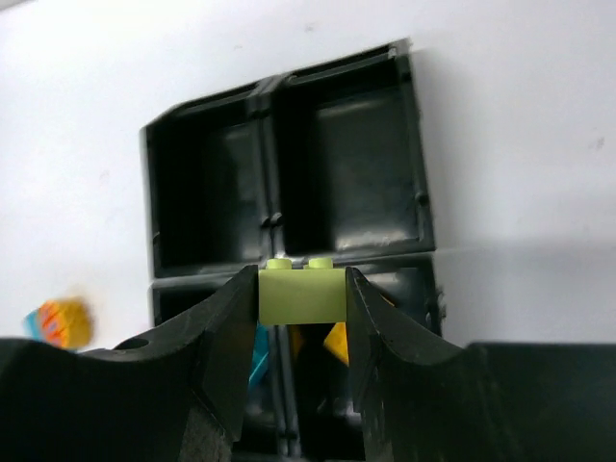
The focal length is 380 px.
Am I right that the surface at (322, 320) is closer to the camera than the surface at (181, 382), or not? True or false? False.
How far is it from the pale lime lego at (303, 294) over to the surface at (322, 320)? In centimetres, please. 1.2 cm.
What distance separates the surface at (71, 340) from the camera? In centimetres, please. 43.0 cm.
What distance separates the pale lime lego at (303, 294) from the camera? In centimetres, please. 13.5 cm.
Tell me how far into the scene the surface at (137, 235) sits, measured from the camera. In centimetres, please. 43.7 cm.
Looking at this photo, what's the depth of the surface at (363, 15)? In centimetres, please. 36.1 cm.
